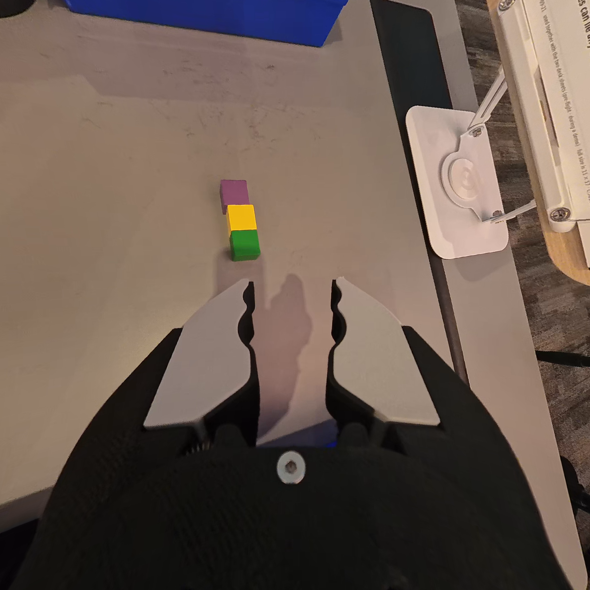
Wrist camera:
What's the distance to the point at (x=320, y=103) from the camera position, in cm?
31.0 cm

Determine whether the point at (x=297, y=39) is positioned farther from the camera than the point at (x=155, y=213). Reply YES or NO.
YES

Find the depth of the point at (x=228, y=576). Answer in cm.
3.8 cm

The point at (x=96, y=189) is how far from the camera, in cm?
22.5 cm

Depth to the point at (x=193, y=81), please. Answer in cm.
26.1 cm

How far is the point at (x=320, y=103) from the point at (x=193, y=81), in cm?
14.9 cm

